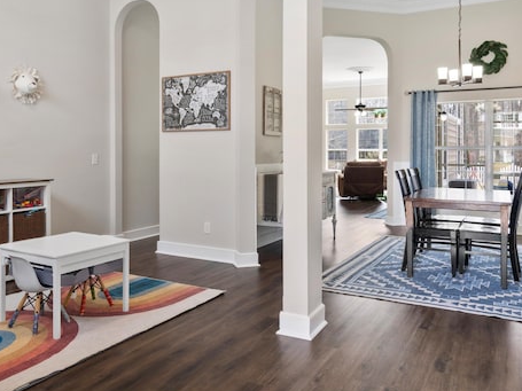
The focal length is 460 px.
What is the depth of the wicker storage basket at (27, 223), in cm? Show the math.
Endpoints: (12, 225), (46, 225)
True size ~ 30.5 cm
Apparent size = 46 - 12 = 34 px
Distance = focal length * true size / apparent size = 460 * 30.5 / 34 = 412.6 cm
